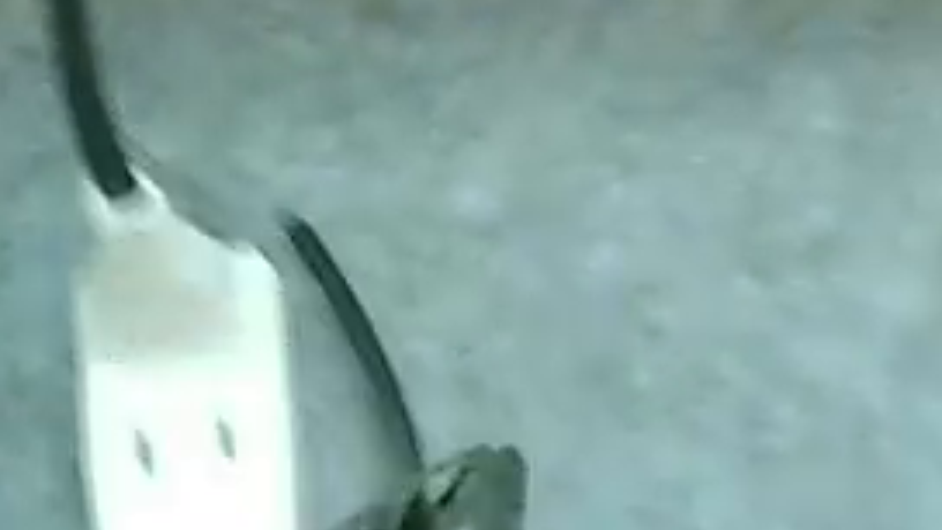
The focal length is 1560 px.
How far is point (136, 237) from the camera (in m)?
0.248
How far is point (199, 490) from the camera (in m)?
0.234
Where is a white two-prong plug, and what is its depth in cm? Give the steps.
Pixel: (181, 310)
Opposite edges: (84, 414), (287, 400)
Apparent span = sqrt((287 - 84)**2 + (414 - 400)**2) = 203 px
True span ~ 3.0 cm
Depth = focal length * true span / apparent span = 1560 * 3.0 / 203 = 23.1 cm
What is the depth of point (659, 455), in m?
0.265
